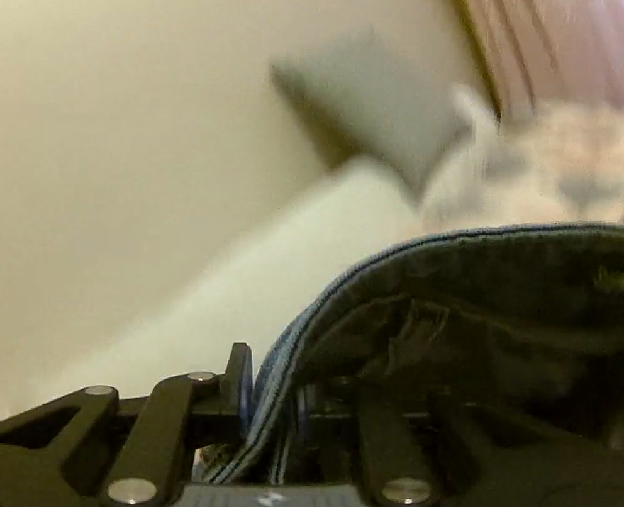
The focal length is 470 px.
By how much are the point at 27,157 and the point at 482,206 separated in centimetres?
77.7

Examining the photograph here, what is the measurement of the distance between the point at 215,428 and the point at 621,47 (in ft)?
6.419

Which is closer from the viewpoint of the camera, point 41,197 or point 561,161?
point 41,197

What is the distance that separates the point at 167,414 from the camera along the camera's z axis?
0.279ft

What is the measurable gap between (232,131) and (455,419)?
33.78 inches

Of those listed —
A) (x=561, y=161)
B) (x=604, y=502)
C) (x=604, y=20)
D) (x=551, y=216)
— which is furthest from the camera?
(x=604, y=20)

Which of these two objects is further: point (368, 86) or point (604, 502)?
point (368, 86)

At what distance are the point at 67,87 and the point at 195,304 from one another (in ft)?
1.341

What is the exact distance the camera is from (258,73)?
0.933 metres

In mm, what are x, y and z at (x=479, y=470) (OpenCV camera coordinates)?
(27, 34, 66)

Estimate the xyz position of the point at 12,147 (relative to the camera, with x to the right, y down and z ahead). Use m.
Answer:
(-0.444, -0.159, 0.590)

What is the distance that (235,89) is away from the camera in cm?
88.9

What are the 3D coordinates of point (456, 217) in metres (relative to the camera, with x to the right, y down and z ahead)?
(0.264, -0.065, 0.833)

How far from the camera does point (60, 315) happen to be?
0.630 meters

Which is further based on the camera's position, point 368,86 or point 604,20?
point 604,20

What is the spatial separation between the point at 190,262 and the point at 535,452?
0.771 meters

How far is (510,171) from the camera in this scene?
0.936 meters

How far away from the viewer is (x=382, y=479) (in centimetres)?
6.5

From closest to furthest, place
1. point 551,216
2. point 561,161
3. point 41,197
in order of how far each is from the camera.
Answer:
point 41,197
point 551,216
point 561,161

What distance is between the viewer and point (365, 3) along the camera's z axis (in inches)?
48.40

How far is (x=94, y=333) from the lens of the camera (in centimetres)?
66.7

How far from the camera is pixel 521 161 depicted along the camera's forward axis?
0.954 metres

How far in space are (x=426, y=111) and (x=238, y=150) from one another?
1.573 feet
